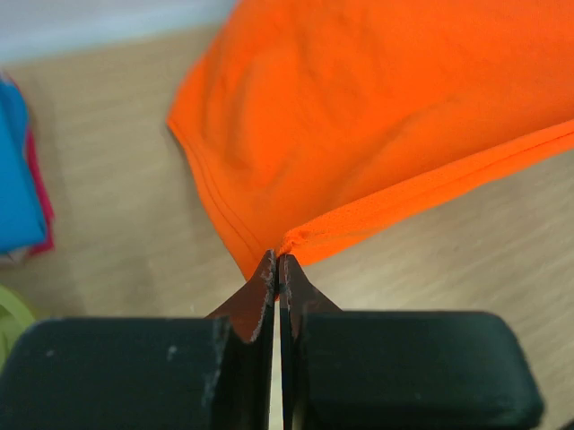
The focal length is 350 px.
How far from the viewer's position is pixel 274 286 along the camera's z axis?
10.6cm

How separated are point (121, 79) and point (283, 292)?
0.454 m

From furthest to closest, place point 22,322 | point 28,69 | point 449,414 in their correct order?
point 28,69
point 22,322
point 449,414

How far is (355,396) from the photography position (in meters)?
0.030

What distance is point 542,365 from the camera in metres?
0.454

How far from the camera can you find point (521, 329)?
0.463 m

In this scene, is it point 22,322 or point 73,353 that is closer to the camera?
point 73,353

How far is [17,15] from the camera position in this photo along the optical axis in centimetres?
41.2

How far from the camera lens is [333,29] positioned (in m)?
0.413

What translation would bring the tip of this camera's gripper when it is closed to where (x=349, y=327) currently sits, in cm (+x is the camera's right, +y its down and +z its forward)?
(0.9, -0.8, -11.6)

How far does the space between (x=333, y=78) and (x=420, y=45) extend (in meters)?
0.102

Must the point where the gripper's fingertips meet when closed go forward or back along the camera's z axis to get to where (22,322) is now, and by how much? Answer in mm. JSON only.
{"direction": "forward", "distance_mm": 116}

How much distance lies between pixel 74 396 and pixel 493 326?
0.038m

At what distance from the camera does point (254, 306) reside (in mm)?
88

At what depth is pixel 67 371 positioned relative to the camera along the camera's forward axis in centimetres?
3.1

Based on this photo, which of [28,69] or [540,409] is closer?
[540,409]

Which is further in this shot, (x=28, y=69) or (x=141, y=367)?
(x=28, y=69)

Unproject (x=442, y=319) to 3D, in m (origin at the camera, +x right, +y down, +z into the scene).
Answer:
(0.015, 0.010, 0.034)

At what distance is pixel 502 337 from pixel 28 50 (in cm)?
56.7

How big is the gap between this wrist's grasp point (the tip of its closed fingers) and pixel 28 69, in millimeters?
465

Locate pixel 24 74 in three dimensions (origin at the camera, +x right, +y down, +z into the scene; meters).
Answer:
(-0.321, -0.174, 0.424)

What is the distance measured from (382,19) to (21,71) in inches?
17.19

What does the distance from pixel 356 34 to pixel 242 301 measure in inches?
15.80

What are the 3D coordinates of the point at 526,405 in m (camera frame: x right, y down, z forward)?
(0.020, 0.016, 0.029)

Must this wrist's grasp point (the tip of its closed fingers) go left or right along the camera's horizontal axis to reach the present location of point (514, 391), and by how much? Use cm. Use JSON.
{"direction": "right", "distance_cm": 2.3}

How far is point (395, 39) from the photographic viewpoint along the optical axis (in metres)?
0.393

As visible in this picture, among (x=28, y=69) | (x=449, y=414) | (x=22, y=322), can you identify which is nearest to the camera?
(x=449, y=414)
